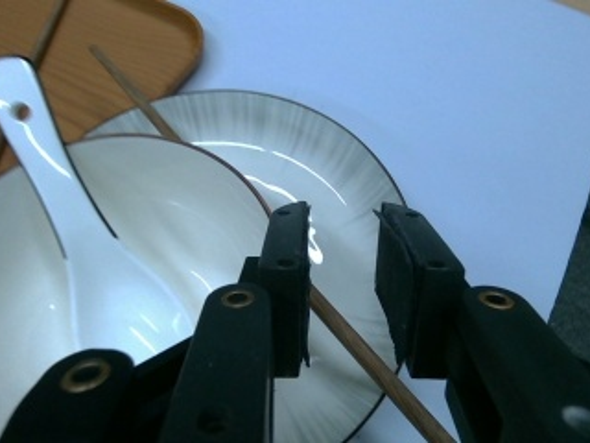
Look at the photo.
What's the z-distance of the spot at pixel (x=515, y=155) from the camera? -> 23 cm
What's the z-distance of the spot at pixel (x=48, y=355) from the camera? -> 15 cm
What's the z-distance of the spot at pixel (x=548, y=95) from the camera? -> 25 cm
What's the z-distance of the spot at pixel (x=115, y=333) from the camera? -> 15 cm
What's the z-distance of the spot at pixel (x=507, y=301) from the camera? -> 7 cm
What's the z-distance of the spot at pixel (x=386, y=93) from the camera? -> 24 cm
